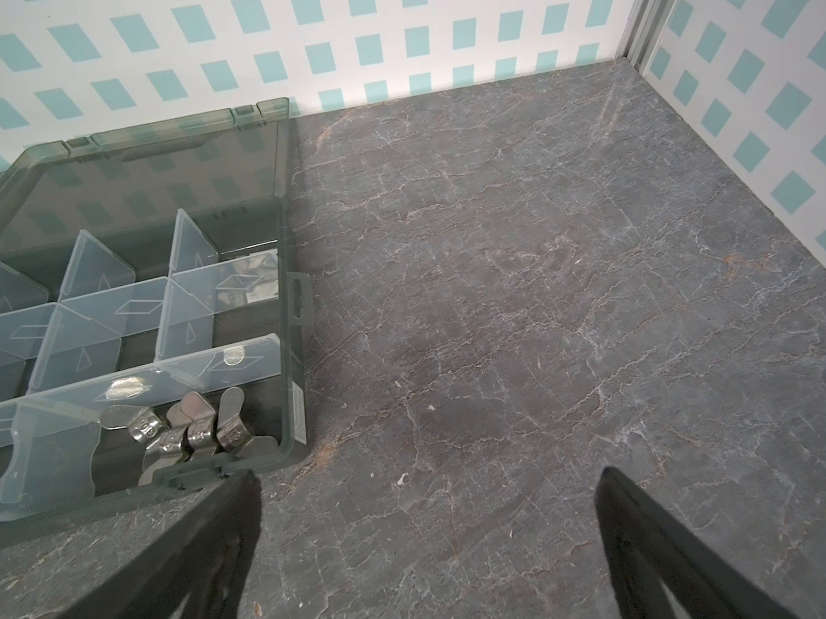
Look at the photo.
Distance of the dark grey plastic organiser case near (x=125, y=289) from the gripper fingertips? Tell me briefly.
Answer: The dark grey plastic organiser case near (x=125, y=289) lies roughly 0.26 m from the fingertips.
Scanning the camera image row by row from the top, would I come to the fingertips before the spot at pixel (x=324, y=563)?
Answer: Yes.
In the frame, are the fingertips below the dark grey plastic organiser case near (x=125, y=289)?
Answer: Yes.
